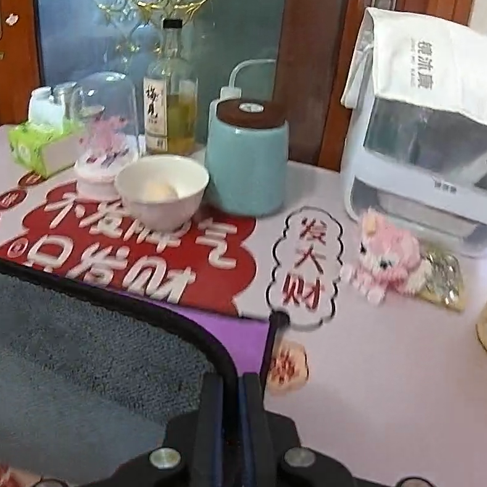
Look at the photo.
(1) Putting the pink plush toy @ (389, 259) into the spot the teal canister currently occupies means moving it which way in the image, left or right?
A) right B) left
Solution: B)
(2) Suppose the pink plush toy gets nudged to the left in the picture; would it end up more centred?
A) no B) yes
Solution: B)
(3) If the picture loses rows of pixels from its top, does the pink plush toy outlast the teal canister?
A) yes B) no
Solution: A)
